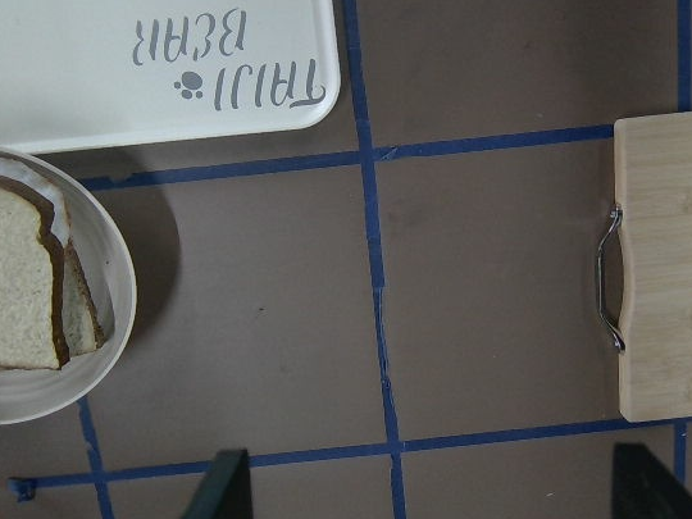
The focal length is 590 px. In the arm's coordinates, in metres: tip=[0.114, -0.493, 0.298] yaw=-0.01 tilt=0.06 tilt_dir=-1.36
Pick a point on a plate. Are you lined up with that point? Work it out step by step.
Plate: at (114, 310)
Going straight down, the gripper lands at: (395, 264)
Gap right in the picture ≈ -0.215 m
Gap up in the picture ≈ -0.031 m
Picture right, in the arm's axes = (cos(yaw), sin(yaw)) = (cos(-0.01), sin(-0.01)) = (1.000, -0.010)
Picture up, in the arm's axes = (-sin(yaw), cos(yaw)) = (0.010, 1.000)
Move = gap right × picture right + gap up × picture up = -0.215 × (1.000, -0.010) + (-0.031) × (0.010, 1.000) = (-0.215, -0.029) m
Target = tip + move = (0.114, -0.493) + (-0.215, -0.029) = (-0.101, -0.522) m
Distance to move = √((-0.215)² + (-0.029)²) = 0.217 m
Lined up (within 0.02 m)? 0.217 ≥ 0.02, so no
